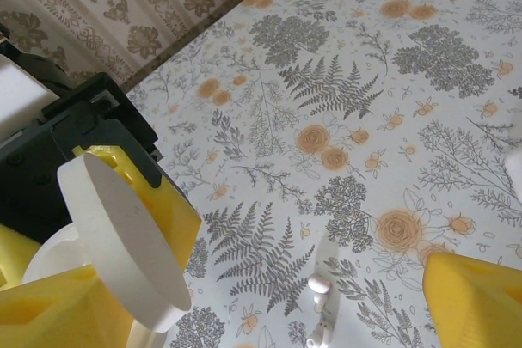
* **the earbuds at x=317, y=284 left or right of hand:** Right.
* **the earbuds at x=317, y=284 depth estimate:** 31 cm.
